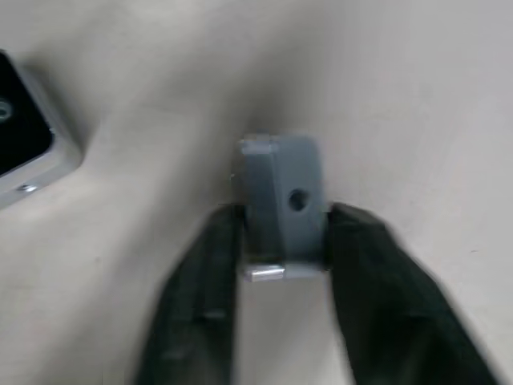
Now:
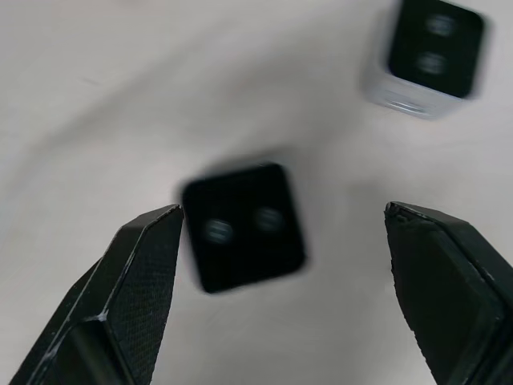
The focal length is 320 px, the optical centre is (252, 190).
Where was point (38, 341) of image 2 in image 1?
on the gripper
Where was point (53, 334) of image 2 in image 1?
on the gripper
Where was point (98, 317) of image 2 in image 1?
on the gripper
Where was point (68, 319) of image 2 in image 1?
on the gripper
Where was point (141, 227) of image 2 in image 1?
on the gripper
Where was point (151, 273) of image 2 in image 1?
on the gripper
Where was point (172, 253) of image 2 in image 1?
on the gripper
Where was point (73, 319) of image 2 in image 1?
on the gripper
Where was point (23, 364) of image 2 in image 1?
on the gripper
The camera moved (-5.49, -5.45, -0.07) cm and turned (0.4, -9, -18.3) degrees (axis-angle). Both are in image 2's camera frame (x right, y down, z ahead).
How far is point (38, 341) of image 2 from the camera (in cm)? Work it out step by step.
Same point in image 1: it moves with the camera, so can't triangulate
Estimated depth ≈ 5.5 cm
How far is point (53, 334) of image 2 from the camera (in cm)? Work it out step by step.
Same point in image 1: it moves with the camera, so can't triangulate
Estimated depth ≈ 5.5 cm
